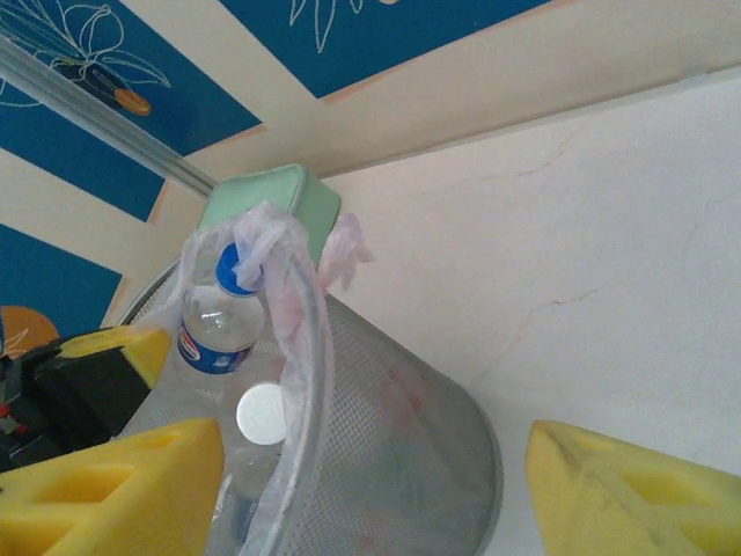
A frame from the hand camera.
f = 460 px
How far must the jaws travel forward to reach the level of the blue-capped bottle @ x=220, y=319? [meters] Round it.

roughly 0.19 m

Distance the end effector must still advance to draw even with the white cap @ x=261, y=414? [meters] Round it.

roughly 0.11 m

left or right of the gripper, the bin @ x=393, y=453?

right

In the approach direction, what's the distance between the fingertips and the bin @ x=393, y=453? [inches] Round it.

roughly 5 in

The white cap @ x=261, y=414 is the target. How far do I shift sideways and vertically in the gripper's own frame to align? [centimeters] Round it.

6 cm to the left; 10 cm down

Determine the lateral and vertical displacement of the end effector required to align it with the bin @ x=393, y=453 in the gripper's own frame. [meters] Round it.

0.01 m to the right; 0.15 m down

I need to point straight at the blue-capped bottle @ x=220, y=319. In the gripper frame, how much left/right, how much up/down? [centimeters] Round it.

10 cm to the left; 9 cm down

